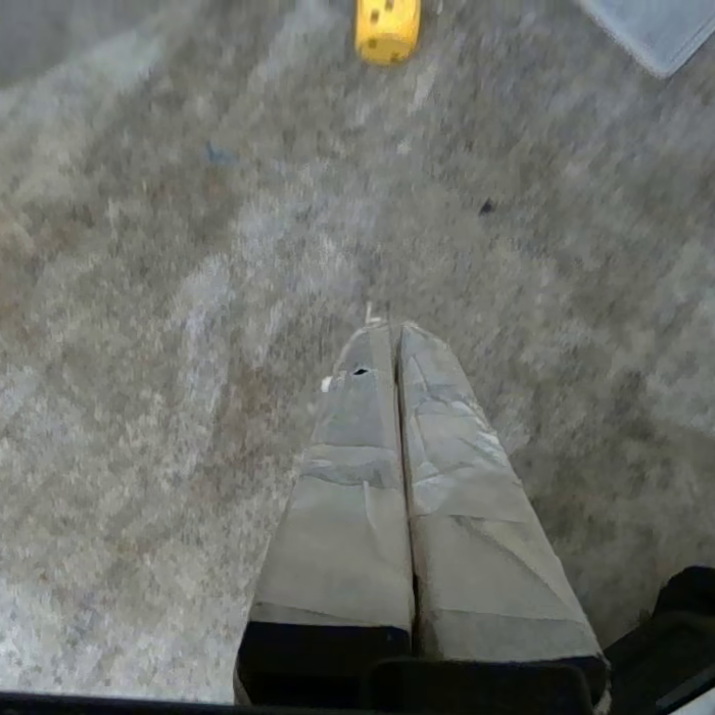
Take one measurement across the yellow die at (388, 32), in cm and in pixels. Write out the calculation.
Real size ≈ 5.0 cm
Edge pixels: (355, 32), (418, 32)
Apparent size = 418 - 355 = 63 px
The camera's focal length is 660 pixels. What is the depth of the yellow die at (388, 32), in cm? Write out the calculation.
Distance = focal length · real size / apparent size = 660 · 5.0 / 63 = 52.4 cm
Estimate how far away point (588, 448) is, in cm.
57.2
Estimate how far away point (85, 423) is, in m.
0.561
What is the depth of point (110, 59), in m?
0.562
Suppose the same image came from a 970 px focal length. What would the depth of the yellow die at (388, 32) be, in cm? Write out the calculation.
Distance = focal length · real size / apparent size = 970 · 5.0 / 63 = 77.0 cm
